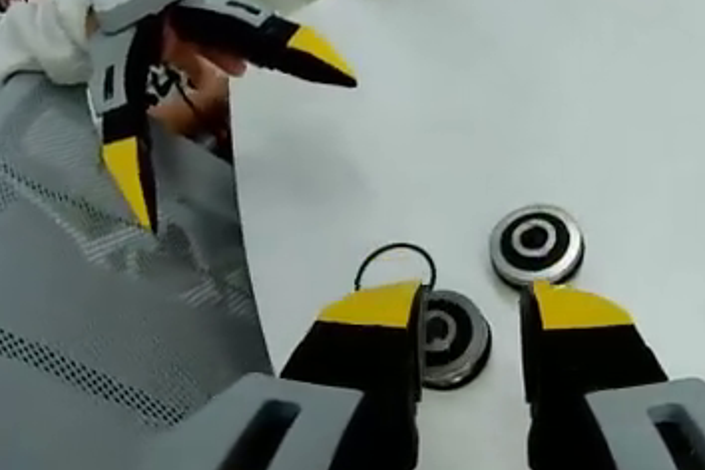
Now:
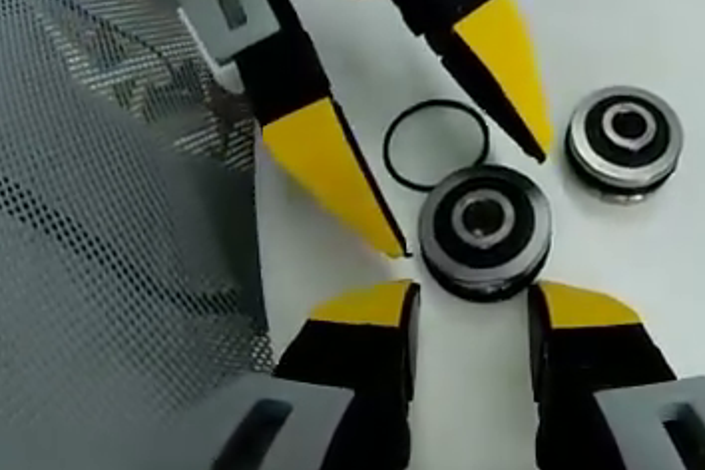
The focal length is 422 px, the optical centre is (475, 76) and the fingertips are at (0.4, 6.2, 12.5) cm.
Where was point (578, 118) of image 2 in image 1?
[496, 240]
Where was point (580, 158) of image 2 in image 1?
[503, 271]
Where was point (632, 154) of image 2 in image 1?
[542, 259]
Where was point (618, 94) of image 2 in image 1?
[524, 214]
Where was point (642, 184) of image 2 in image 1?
[555, 278]
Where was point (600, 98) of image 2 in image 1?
[510, 220]
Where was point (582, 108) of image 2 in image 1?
[498, 230]
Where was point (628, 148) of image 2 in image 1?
[537, 256]
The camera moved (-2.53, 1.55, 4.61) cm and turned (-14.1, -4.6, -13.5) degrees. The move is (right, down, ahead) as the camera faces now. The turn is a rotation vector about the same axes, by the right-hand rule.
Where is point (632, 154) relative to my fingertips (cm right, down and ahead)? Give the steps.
In image 1: (542, 259)
Lens distortion: too large to triangulate
Depth ≈ 13.4 cm
Right of the camera ≈ 5.3 cm
Down from the camera ≈ 2.6 cm
Offset = (right, down, depth) - fingertips = (5.3, 2.6, 13.4) - (0.4, 6.2, 12.5) = (4.9, -3.6, 0.9) cm
Would closing now pinch that exact spot? no
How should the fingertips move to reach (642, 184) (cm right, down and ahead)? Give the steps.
In image 1: (555, 278)
Lens distortion: too large to triangulate
Depth ≈ 13.1 cm
Right of the camera ≈ 5.6 cm
Down from the camera ≈ 3.6 cm
Offset = (right, down, depth) - fingertips = (5.6, 3.6, 13.1) - (0.4, 6.2, 12.5) = (5.2, -2.6, 0.6) cm
Would closing now pinch that exact spot? no
